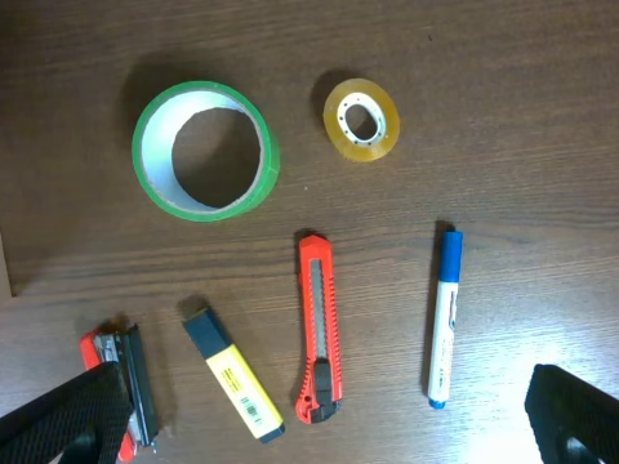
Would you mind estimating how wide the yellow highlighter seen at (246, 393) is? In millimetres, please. 25 millimetres
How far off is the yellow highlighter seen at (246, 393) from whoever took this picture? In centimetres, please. 32.0 centimetres
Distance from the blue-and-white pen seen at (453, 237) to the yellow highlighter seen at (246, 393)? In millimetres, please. 196 millimetres
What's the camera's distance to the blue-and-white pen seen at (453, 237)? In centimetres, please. 31.1 centimetres
